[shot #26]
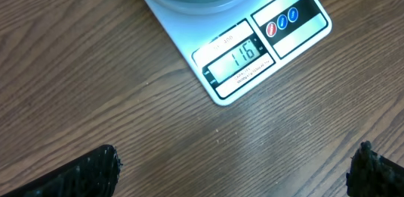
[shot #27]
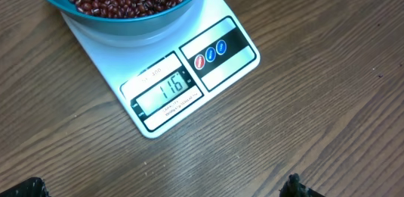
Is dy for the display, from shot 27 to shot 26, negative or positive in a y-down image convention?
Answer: negative
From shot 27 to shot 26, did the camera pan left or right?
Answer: left
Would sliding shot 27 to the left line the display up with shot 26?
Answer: no
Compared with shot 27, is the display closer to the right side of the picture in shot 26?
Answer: yes
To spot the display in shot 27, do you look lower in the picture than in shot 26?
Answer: yes
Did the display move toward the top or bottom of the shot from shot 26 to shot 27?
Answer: bottom
